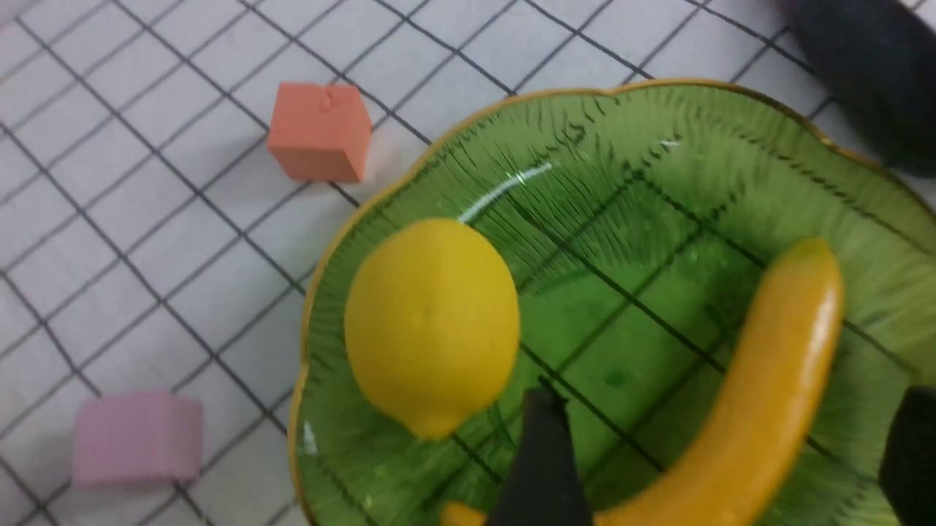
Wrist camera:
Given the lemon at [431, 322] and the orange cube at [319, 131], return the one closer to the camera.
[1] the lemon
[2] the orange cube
1
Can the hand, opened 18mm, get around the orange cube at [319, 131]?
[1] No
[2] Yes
1
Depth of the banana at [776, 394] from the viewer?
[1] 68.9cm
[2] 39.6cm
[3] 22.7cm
3
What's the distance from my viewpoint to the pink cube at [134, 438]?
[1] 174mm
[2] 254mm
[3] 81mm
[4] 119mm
2
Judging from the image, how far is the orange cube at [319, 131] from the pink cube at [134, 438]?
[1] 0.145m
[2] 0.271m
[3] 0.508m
1
